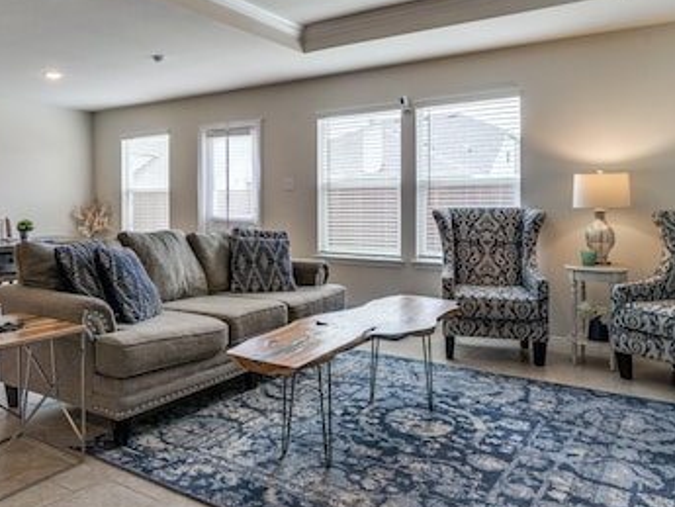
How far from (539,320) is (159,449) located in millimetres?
2701

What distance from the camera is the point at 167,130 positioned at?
6949mm

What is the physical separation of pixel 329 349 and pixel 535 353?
227 cm

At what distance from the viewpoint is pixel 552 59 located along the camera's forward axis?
4.94 m

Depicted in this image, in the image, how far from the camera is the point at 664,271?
435cm

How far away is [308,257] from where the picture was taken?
6.16 meters

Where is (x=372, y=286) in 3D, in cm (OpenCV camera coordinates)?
(29, 30, 580)

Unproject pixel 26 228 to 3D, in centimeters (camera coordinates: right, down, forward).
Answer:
(-314, -25, 558)

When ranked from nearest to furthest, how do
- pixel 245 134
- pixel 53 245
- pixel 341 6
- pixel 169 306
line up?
pixel 53 245
pixel 169 306
pixel 341 6
pixel 245 134

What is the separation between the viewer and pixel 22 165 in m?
6.68

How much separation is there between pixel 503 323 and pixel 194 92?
412cm

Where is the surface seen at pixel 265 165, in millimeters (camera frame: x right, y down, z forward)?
(-794, -950, 6305)

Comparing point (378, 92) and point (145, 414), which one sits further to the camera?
point (378, 92)

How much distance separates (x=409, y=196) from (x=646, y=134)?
5.93 feet

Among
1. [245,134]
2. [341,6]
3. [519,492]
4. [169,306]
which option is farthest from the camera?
[245,134]

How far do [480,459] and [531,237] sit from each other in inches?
92.2

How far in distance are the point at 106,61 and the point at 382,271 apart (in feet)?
10.3

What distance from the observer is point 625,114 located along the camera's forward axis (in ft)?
15.6

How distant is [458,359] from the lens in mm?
4571

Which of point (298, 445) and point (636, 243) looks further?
point (636, 243)

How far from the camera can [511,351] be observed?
486 centimetres

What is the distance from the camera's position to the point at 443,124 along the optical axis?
539 cm

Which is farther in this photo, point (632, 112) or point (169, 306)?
point (632, 112)
